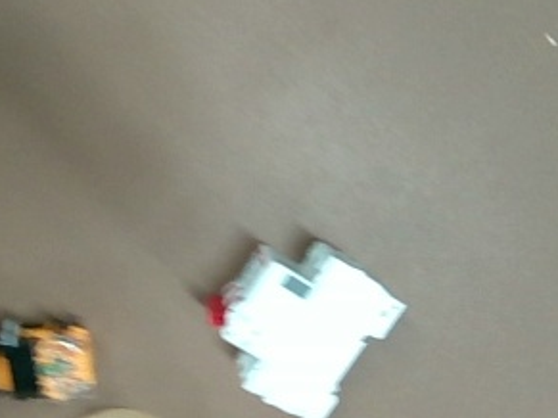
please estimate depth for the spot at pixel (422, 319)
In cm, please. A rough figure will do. 40 cm
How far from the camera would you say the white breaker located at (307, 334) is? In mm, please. 353 mm
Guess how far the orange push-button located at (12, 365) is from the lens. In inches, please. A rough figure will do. 13 in
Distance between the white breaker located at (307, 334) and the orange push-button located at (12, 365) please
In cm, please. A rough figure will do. 14 cm
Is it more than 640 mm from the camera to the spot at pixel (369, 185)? no
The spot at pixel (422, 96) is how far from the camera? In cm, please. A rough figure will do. 37 cm
